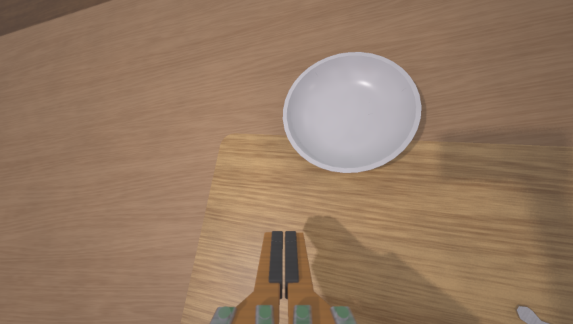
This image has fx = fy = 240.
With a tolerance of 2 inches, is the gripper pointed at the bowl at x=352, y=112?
no
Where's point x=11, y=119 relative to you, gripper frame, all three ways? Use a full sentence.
To bring the fingertips to point x=11, y=119, the gripper must move 13.0 inches left, 0.5 inches up and 7.3 inches forward.
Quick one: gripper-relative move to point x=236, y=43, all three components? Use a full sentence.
The displacement from the fingertips to point x=236, y=43 in the end-effector frame is 1.8 inches left, 3.8 inches up and 6.5 inches forward.
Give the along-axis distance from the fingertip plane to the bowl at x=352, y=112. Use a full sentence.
Looking down the gripper's axis, the fingertips are behind the bowl at x=352, y=112 by 3.2 inches.
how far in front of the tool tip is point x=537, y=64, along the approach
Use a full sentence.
The axial distance from the jaws to point x=537, y=64 is 3.0 inches.
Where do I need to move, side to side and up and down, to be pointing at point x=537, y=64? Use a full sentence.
Pointing the fingers straight at point x=537, y=64 calls for a shift of 6.8 inches right and 3.3 inches up.
